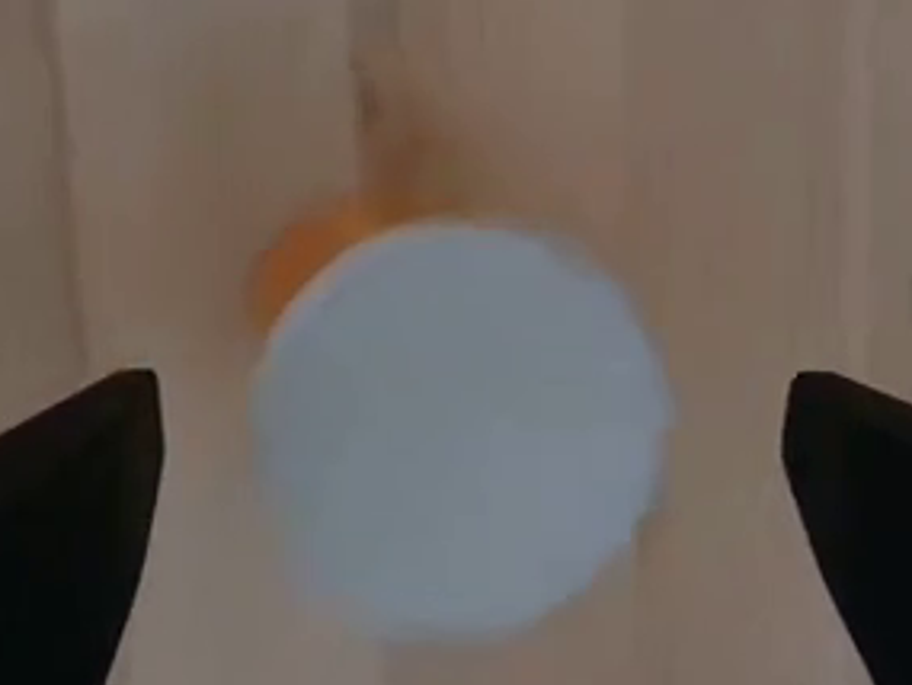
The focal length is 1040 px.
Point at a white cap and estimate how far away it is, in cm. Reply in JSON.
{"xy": [462, 500], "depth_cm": 11.3}
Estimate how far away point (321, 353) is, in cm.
10.9
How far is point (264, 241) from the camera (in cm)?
17.2
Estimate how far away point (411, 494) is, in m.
0.112
